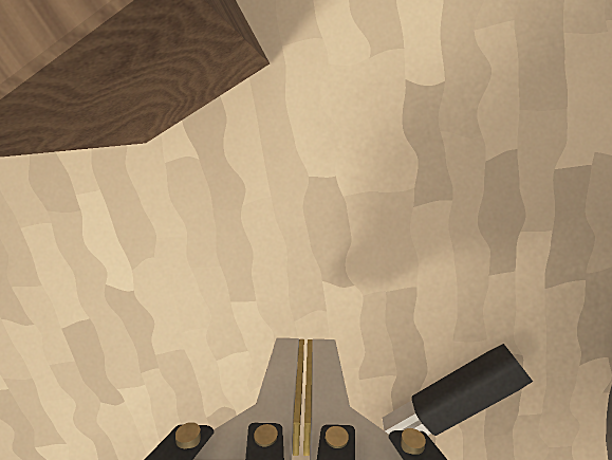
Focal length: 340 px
the spot at pixel (227, 84) depth value	0.100 meters.
depth of the plug at pixel (461, 393)	0.121 meters.
line length the plug at pixel (461, 393) to the spot at pixel (147, 261)	0.124 meters.
the spot at pixel (147, 261) distance from lens	0.128 meters.
further back: the spot at pixel (470, 135) or the spot at pixel (201, 279)	The spot at pixel (201, 279).
line length the spot at pixel (201, 279) to the spot at pixel (362, 313)	0.061 meters.
the spot at pixel (505, 271) distance to camera	0.118 meters.
